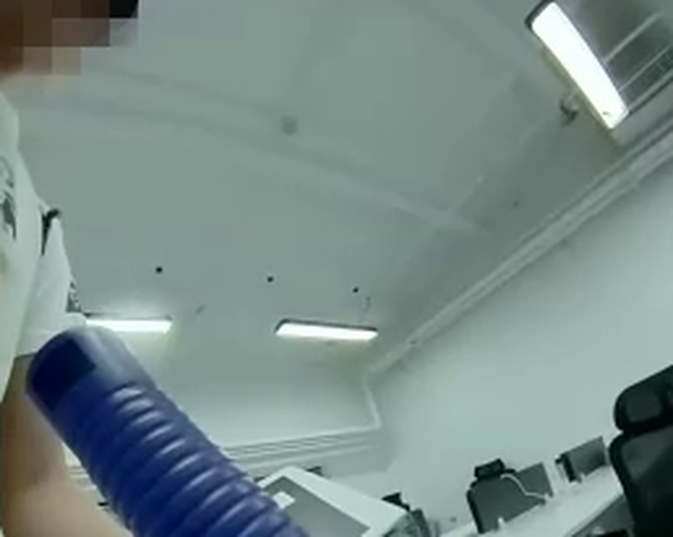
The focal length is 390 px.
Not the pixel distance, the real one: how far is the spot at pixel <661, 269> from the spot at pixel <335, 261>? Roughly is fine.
The distance is about 3.1 m.

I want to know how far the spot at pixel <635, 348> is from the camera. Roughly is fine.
It's about 3.0 m away.

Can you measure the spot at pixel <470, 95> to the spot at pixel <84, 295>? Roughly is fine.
3.6 m or so.

